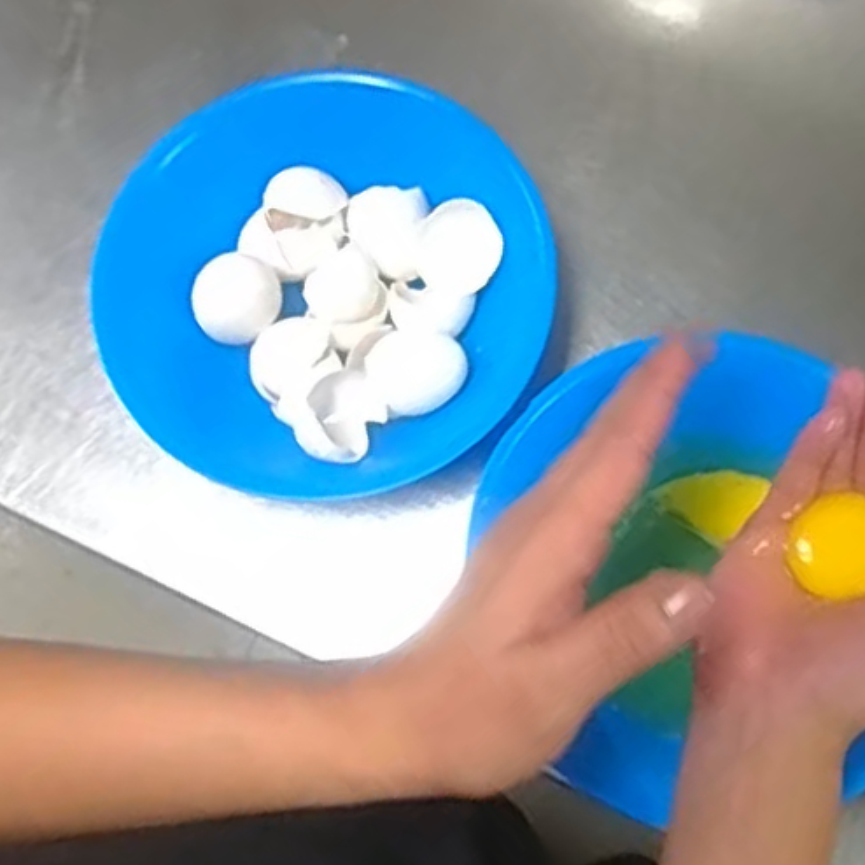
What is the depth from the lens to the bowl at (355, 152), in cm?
53.9
